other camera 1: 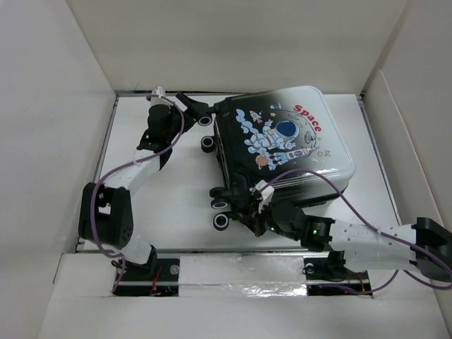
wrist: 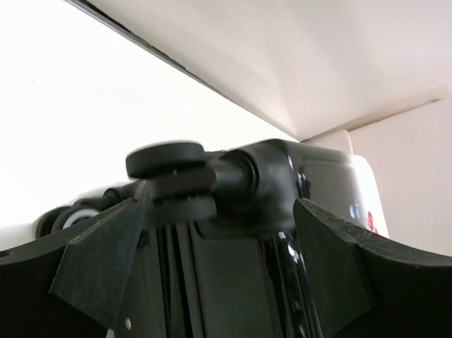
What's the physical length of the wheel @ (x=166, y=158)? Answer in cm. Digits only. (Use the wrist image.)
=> 4.9
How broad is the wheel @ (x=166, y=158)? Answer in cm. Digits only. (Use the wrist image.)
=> 1.8
